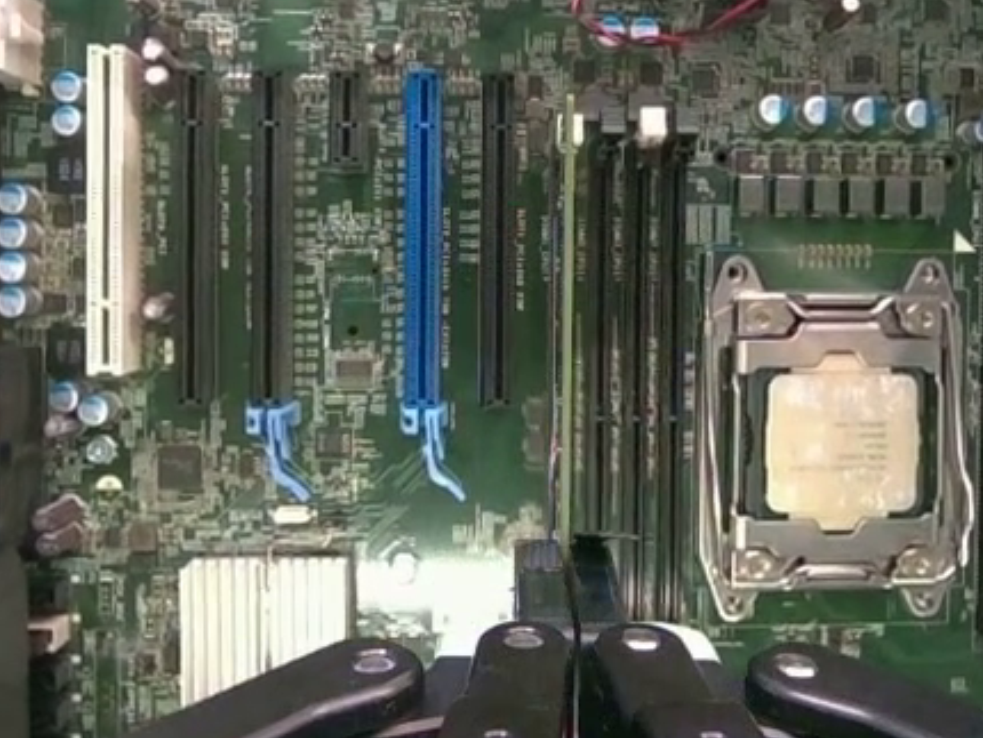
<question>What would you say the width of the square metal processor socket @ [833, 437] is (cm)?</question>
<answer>4.4 cm</answer>
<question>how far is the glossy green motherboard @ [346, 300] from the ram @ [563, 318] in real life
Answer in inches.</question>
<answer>2.4 in</answer>
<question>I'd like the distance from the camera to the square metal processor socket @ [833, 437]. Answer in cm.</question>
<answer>25.0 cm</answer>
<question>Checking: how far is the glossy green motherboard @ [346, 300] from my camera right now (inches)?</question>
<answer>9.8 in</answer>
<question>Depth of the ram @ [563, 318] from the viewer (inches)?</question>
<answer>9.8 in</answer>
